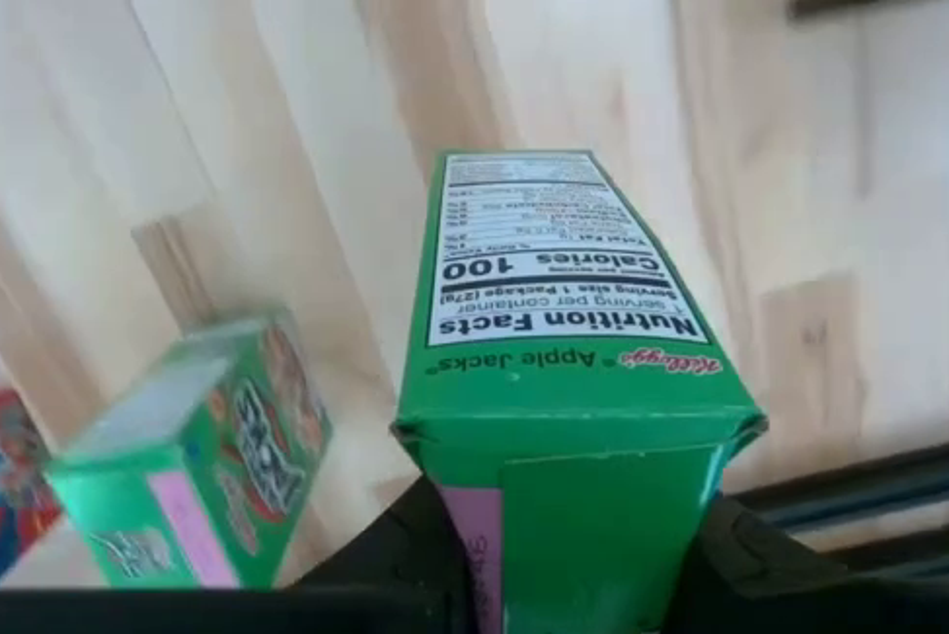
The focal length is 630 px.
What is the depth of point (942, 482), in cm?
31.8
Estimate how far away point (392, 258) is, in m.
0.284
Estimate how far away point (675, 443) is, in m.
0.068
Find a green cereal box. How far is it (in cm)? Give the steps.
Location: (579, 418)
Endpoints: (396, 427), (764, 427)
Span in pixels = 764 - 396 = 368 px
Physical span ≈ 4.0 cm
Depth = focal length * physical span / span in pixels = 630 * 4.0 / 368 = 6.8 cm
